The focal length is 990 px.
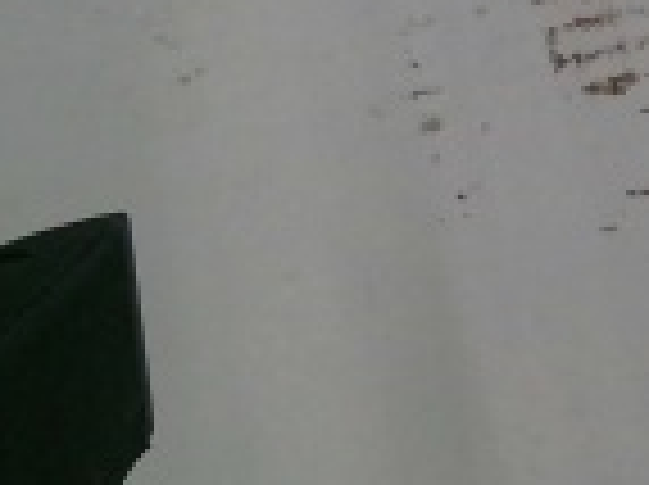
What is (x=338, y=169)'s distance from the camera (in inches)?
10.74

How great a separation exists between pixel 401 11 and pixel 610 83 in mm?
64

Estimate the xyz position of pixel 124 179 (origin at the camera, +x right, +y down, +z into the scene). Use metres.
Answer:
(-0.051, -0.017, 0.276)

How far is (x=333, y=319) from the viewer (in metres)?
0.261

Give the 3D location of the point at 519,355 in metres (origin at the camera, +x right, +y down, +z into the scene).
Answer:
(0.051, 0.030, 0.255)

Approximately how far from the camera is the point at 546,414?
0.820 feet

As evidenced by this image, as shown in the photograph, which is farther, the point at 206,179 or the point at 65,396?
the point at 206,179

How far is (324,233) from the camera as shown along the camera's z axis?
0.268m

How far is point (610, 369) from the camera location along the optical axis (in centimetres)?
25.2

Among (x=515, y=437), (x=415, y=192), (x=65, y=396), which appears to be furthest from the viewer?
(x=415, y=192)

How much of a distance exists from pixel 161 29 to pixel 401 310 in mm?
105

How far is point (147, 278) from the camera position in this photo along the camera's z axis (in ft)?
0.878

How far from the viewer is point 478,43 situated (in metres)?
0.282

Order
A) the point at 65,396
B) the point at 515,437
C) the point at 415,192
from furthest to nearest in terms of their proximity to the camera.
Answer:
the point at 415,192
the point at 515,437
the point at 65,396

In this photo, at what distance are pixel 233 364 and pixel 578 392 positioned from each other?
0.088 metres

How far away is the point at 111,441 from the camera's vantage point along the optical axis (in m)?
0.093

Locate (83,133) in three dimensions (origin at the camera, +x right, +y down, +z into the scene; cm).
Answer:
(-6.3, -3.0, 28.0)

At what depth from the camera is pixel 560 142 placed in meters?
0.271

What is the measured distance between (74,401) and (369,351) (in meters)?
0.175

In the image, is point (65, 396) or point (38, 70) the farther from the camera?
point (38, 70)

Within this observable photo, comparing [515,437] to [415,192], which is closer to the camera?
[515,437]

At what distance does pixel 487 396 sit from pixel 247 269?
7.1 centimetres
